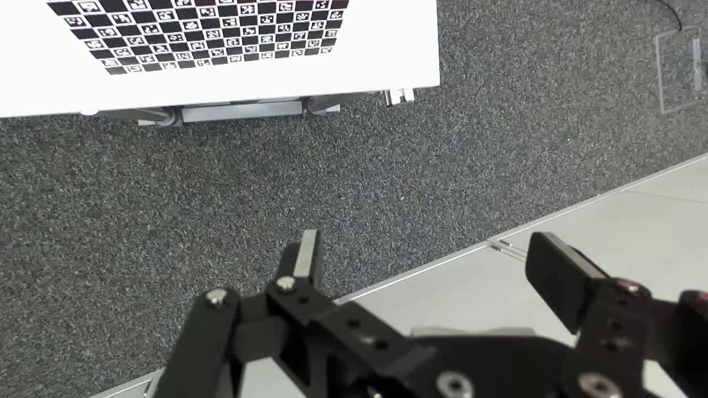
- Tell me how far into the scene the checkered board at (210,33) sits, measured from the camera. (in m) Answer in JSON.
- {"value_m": 0.42}
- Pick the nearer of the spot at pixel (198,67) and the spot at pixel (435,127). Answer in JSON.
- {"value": "spot at pixel (198,67)"}
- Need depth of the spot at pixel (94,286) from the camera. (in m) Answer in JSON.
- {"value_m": 1.21}
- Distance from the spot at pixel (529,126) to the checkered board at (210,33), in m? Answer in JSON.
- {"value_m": 1.37}
